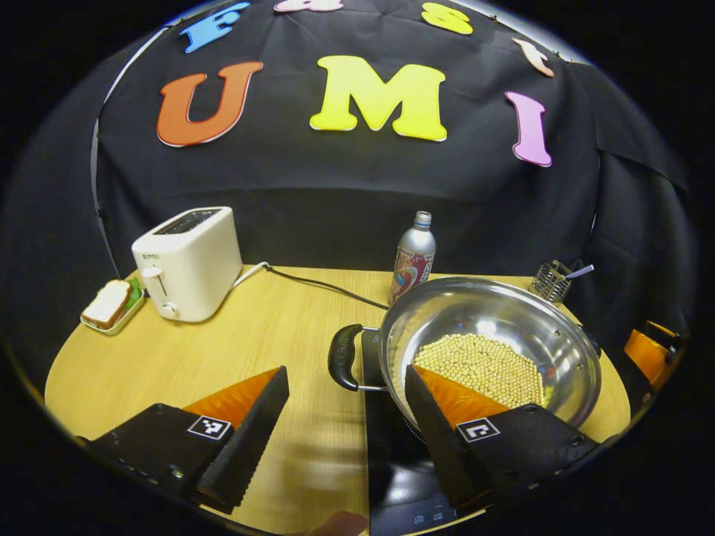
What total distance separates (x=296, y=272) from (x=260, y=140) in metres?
0.375

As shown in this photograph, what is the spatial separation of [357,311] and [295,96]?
571 millimetres

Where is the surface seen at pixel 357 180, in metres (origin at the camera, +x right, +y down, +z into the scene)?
(0.001, -0.242, 0.546)

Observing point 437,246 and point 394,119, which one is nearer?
point 394,119

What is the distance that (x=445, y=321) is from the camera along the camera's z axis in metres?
0.269

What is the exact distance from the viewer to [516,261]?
0.637 m

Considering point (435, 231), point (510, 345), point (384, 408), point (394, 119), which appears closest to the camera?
point (384, 408)

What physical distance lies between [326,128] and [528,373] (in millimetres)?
645

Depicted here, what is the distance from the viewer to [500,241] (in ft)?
2.015

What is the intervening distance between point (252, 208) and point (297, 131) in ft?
0.800

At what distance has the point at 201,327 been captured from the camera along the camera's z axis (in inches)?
12.26

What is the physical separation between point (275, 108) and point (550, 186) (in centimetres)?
80.7

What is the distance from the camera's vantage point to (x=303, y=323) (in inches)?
14.00

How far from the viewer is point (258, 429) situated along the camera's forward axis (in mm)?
78

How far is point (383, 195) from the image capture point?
1.868 feet

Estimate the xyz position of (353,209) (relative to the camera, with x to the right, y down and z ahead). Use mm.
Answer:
(-10, -166, 579)

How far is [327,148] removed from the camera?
1.638 ft

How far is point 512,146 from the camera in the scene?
1.596 ft

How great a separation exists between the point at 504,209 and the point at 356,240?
0.442 metres

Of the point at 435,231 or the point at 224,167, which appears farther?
the point at 435,231

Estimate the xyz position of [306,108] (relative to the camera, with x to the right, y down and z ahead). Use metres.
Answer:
(-0.120, -0.432, 0.437)

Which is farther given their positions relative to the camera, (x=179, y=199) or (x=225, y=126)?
(x=179, y=199)

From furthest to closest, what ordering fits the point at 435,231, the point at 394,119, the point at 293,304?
the point at 435,231, the point at 394,119, the point at 293,304
